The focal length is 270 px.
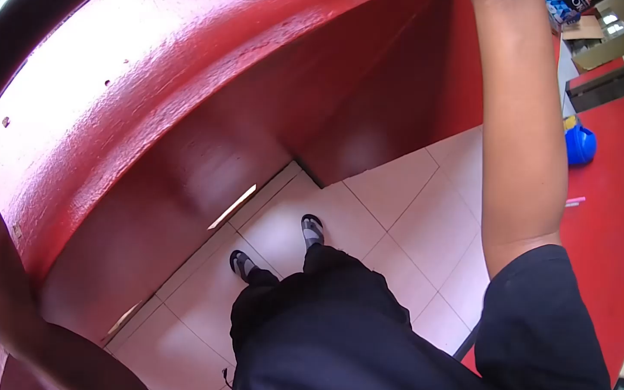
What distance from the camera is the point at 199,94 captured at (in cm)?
13.6

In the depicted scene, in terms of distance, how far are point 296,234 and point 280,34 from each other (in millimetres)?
1240

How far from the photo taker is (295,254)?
1.325m

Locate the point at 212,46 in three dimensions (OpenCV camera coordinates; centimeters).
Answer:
(-6.4, -9.4, 14.2)

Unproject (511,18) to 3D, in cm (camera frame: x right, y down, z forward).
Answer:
(13.0, -11.3, 10.5)

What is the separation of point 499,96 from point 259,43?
0.571ft

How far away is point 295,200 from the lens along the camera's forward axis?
54.58 inches

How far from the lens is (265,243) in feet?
4.288

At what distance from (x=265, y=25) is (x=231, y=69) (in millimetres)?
43

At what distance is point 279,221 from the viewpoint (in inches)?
53.53

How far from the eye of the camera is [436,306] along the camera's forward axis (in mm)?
1463

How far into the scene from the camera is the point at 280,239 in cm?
133.0

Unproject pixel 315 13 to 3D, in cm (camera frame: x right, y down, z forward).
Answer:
(0.2, -13.3, 16.2)

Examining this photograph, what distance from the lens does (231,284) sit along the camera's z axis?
4.170ft

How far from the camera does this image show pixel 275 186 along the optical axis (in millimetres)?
1355
